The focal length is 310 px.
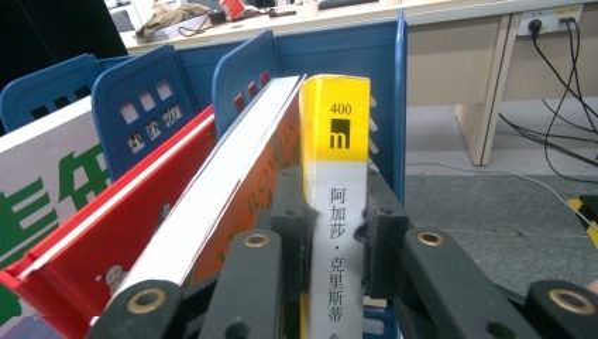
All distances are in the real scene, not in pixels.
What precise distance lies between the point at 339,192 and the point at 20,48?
145.1 cm

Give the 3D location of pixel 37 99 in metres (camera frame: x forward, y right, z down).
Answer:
(0.217, -0.187, -0.050)

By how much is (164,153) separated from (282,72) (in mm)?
114

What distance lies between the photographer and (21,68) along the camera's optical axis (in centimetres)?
108.8

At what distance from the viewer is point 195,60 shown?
9.15 inches

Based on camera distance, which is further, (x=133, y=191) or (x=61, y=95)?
(x=61, y=95)

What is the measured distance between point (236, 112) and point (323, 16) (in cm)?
126.8

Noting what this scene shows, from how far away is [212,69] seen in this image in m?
0.233

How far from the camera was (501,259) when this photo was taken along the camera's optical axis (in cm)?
105.3

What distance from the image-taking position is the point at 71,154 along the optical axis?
0.163 metres

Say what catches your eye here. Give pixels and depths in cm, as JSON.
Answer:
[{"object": "red book", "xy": [106, 239], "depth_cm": 10.6}]

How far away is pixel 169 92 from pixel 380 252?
0.205m

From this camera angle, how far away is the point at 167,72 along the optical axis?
22.4 cm

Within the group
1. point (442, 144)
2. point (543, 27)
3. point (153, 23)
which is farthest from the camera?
point (442, 144)

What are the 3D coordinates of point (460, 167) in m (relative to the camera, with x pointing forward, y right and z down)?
(1.476, 0.781, -0.014)

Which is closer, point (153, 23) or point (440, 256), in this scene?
point (440, 256)

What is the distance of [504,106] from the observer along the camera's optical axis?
6.051 feet

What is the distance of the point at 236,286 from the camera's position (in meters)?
0.056
